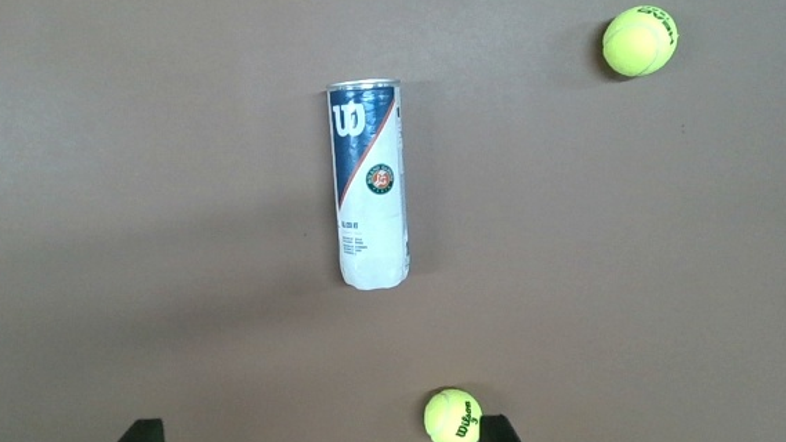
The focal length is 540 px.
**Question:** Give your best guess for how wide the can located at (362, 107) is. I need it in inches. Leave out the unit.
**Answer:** 2.7

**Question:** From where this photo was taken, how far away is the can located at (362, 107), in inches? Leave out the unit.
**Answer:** 19.7

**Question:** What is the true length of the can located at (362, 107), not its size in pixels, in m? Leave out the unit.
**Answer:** 0.205

